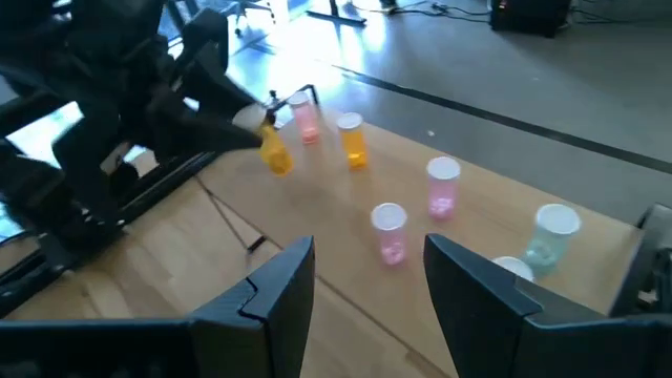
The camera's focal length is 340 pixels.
**Question:** If the gripper moves 0.35 m in the direction it points, is it still short of the pink bottle located at [442, 167], or not? (yes/no)
**Answer:** No

**Question:** What lateral correction lines the TCP up with the pink bottle located at [442, 167] (m)?
**Answer:** 0.073 m to the right

